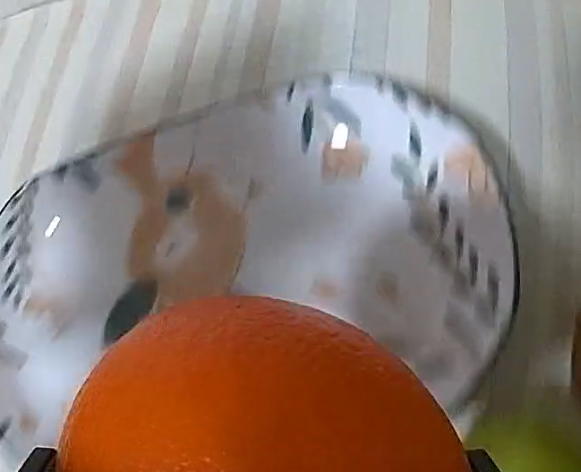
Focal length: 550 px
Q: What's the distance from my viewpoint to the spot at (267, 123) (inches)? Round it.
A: 10 in or so.
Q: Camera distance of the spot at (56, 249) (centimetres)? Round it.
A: About 28 cm from the camera.
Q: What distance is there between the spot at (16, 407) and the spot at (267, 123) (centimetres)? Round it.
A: The distance is about 19 cm.
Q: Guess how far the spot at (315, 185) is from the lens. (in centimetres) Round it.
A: Estimated at 25 cm.
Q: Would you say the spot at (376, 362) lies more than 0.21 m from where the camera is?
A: no
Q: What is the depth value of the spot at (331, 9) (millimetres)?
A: Approximately 282 mm.
